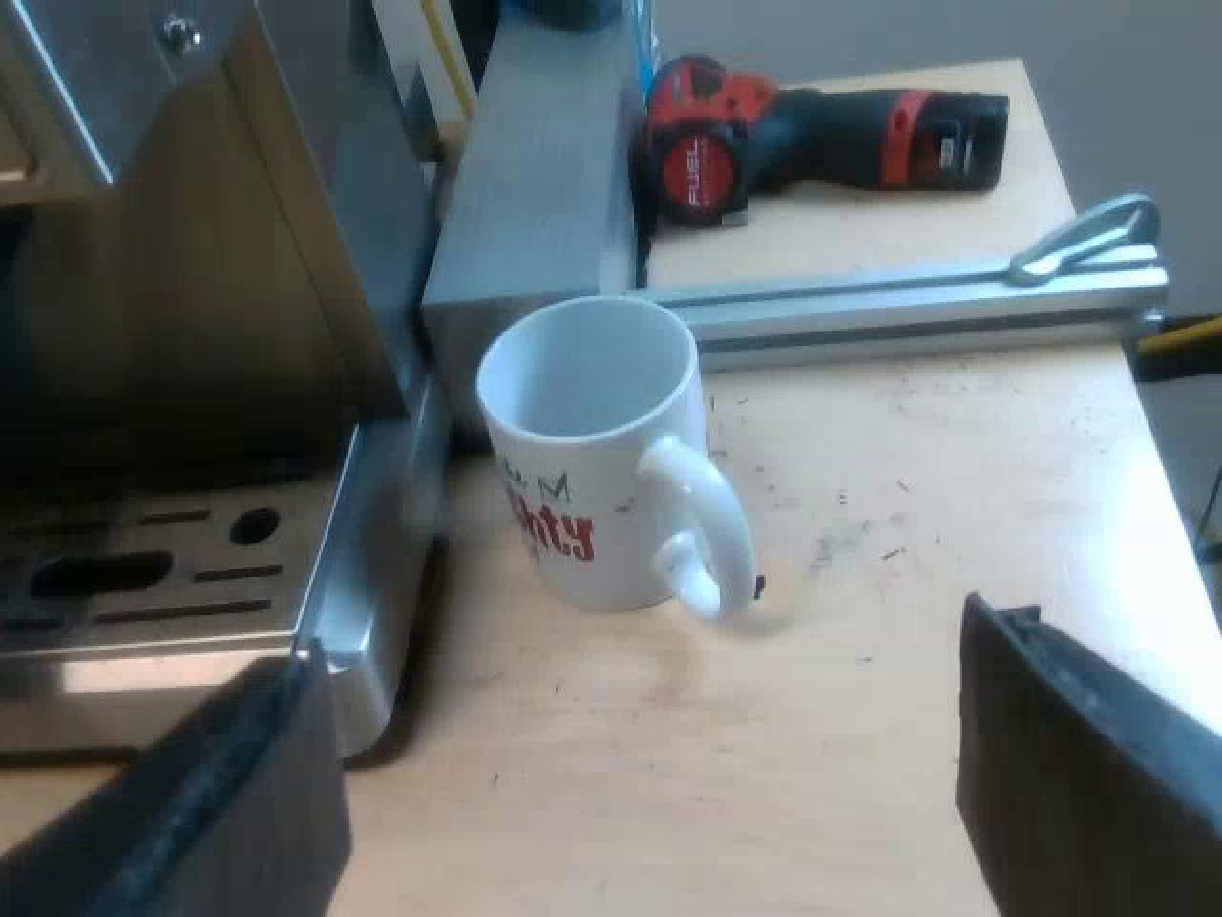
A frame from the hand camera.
Since the handle at (715, 593) won't move, the espresso machine at (226, 421) must go to the right in the image to meet it.
Moving the white mug at (592, 402) over to the espresso machine at (226, 421) requires a horizontal shift in the frame to the left.
In this shot, the vertical image direction of the handle at (715, 593) with respect to the espresso machine at (226, 421) is down.
